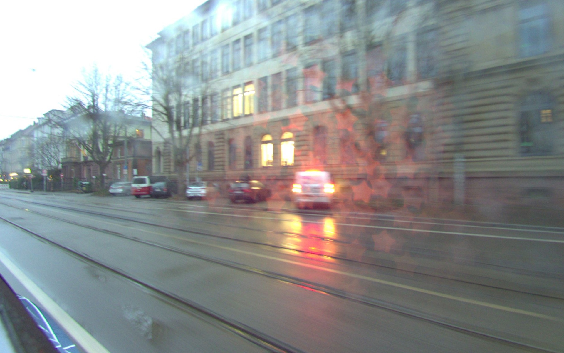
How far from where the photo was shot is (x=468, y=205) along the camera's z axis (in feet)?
50.9

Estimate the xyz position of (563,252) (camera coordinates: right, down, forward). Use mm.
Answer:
(12833, 3359, 13165)

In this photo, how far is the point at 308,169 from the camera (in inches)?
897

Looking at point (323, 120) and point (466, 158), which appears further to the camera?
point (323, 120)

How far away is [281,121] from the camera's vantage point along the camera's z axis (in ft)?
80.4

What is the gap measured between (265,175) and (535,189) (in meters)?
17.6

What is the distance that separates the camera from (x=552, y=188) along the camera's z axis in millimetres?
13497

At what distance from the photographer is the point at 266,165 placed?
26269mm

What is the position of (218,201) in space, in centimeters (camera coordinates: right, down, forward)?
(-509, 219, 2506)

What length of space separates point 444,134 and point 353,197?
6.60m

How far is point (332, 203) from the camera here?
47.8 feet

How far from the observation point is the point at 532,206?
1390 centimetres

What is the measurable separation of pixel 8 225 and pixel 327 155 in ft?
58.3

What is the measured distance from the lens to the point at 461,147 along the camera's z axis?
614 inches

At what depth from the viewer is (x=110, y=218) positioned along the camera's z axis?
43.0 feet

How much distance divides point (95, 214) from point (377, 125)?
14.5 m

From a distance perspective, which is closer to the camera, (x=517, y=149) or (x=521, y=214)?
(x=521, y=214)

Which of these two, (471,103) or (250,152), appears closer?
(471,103)

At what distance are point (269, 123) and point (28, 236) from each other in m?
18.9

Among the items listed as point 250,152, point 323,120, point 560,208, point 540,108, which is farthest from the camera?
point 250,152

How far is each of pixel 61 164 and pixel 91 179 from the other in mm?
17352

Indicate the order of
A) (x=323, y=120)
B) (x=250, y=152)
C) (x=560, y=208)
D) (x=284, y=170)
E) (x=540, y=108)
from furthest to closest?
(x=250, y=152)
(x=284, y=170)
(x=323, y=120)
(x=540, y=108)
(x=560, y=208)

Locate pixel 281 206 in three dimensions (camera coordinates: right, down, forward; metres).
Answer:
(0.27, 1.98, 19.09)
